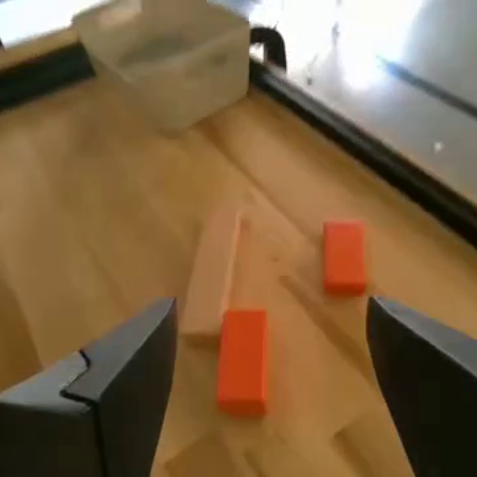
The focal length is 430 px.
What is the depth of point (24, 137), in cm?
49.5
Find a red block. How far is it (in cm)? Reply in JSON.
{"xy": [241, 357], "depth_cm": 26.7}
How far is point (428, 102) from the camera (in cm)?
190.9
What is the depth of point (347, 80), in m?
2.089
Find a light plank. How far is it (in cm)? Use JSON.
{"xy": [216, 270], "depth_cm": 33.0}
